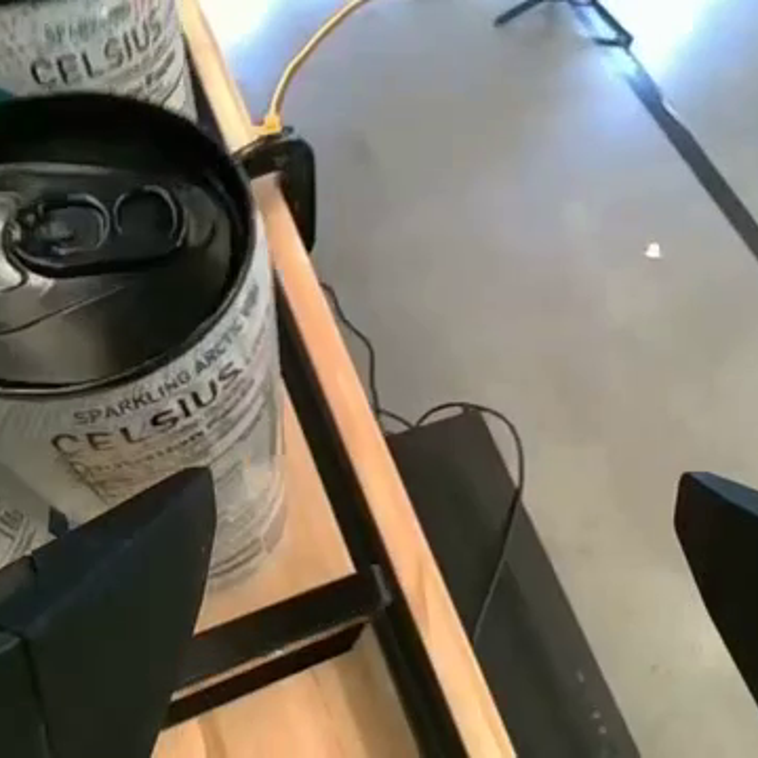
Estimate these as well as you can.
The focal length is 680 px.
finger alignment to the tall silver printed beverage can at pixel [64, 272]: 2.2 inches left, 1.4 inches up.
